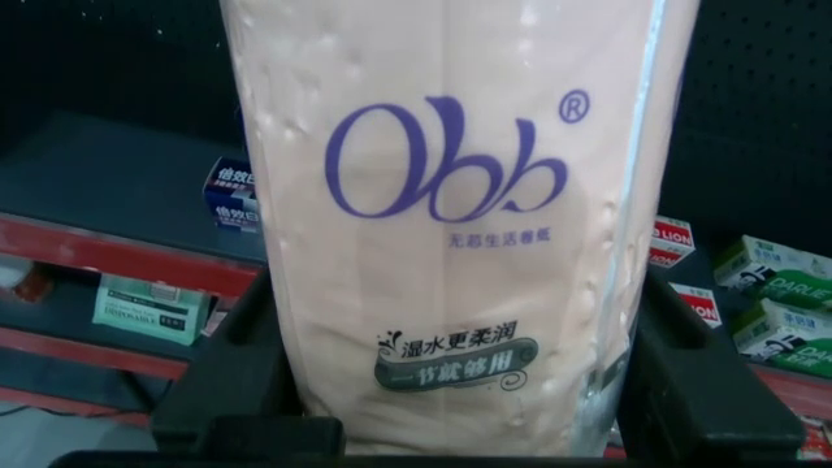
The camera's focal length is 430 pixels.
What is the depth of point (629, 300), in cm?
7.7
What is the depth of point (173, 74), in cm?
51.8
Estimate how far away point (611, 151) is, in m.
0.062
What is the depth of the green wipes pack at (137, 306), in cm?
71.5
